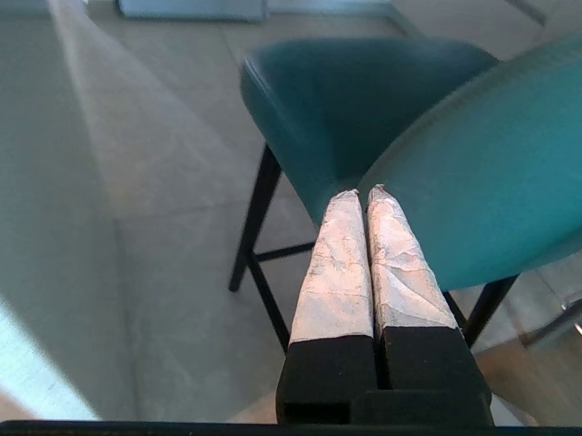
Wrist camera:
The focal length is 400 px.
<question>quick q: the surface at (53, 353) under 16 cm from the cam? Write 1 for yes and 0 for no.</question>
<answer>0</answer>
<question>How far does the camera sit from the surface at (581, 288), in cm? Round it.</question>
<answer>114 cm</answer>
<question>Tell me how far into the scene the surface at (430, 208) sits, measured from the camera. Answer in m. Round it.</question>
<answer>0.26 m</answer>
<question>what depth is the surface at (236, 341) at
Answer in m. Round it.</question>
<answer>0.89 m</answer>
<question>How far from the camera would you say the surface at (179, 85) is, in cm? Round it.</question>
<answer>150 cm</answer>
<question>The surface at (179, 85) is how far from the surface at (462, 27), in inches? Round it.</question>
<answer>48 in</answer>
